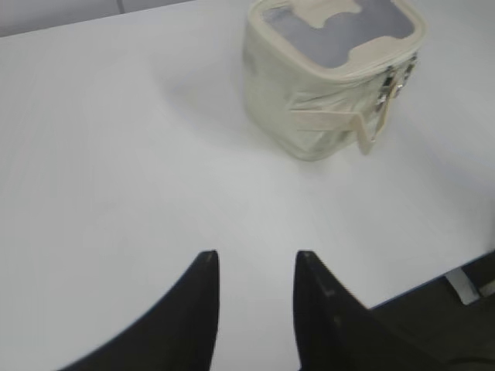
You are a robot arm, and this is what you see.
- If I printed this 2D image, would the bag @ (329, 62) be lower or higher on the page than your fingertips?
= higher
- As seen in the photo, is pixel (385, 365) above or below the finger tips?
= below
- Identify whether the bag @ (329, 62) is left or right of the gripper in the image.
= right
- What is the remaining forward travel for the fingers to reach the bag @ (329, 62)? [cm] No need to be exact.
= 28
